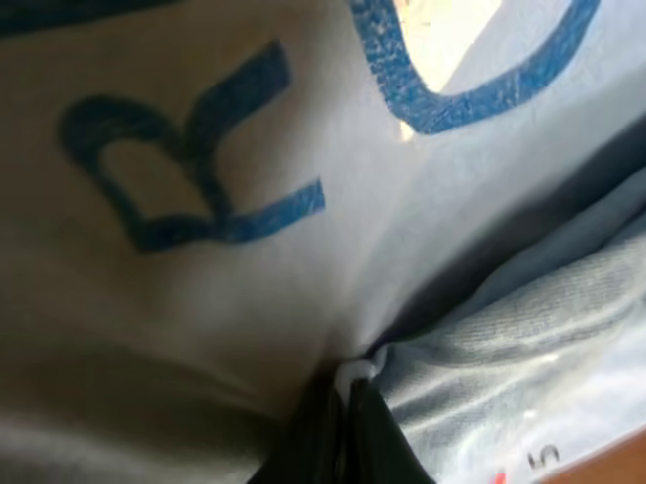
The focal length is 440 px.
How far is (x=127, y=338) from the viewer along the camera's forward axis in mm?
90

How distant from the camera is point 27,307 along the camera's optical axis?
80 mm

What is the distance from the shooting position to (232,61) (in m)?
0.068

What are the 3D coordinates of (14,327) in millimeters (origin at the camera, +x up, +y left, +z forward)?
(-16, 56, 82)

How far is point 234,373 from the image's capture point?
10.3cm

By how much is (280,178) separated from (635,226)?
10.1 cm

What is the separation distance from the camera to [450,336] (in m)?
0.112

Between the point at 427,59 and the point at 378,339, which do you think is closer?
the point at 427,59

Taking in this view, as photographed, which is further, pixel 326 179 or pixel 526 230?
pixel 526 230

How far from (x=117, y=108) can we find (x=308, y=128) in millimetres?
30

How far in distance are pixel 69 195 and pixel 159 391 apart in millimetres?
49

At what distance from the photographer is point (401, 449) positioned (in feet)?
0.203

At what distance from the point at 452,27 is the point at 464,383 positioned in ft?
0.304

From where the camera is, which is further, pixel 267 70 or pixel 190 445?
pixel 190 445

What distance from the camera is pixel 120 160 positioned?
0.236ft

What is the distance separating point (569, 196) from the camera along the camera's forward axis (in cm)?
10.7

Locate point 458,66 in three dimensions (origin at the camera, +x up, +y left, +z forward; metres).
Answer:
(0.032, -0.025, 0.079)
